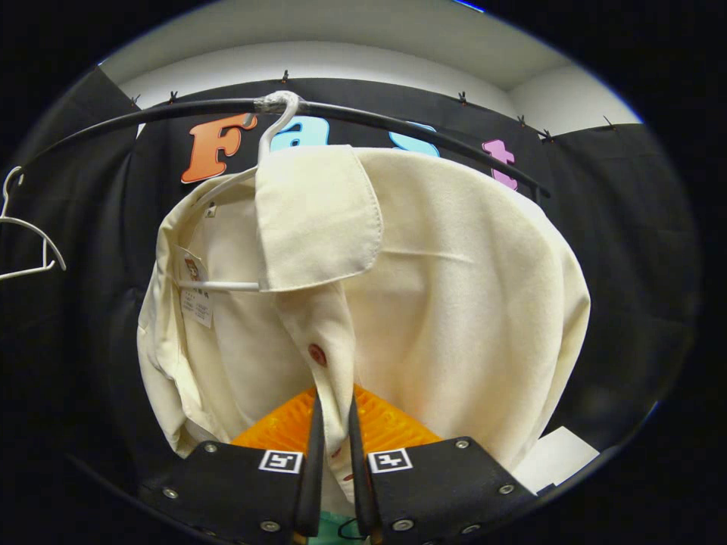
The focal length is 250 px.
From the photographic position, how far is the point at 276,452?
0.184 ft

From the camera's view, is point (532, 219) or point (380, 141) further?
point (380, 141)

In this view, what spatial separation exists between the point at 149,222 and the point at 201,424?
95.7 centimetres

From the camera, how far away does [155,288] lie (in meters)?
0.184

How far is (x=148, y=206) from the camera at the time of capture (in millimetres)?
651

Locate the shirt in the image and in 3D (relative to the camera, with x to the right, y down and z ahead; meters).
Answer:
(452,303), at (0.046, 0.018, 0.116)

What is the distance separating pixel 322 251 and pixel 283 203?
0.117ft

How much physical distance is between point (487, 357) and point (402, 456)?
73mm

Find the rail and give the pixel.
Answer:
(148, 117)

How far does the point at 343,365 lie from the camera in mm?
115

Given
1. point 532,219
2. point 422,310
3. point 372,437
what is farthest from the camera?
point 422,310

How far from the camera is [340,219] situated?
0.105 metres

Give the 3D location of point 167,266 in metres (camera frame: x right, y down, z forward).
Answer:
(-0.193, -0.008, 0.182)

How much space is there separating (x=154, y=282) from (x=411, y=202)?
268 millimetres

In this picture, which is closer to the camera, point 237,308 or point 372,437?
point 372,437

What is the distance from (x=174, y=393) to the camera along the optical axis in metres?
0.194

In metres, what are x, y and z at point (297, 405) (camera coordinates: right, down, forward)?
(-0.032, 0.078, 0.104)

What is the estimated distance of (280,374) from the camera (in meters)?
0.194

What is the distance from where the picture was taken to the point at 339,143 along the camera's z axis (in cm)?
75.1
